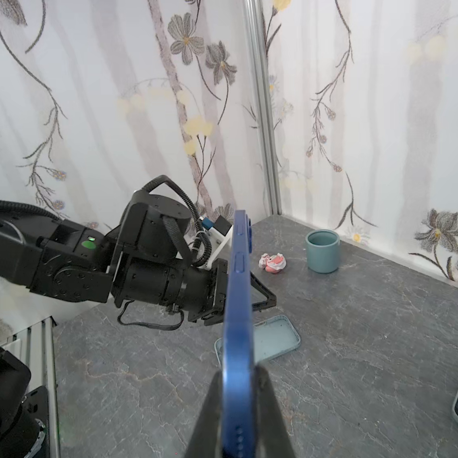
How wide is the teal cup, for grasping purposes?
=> Around 0.073 m, I'd say.
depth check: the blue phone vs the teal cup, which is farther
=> I think the teal cup.
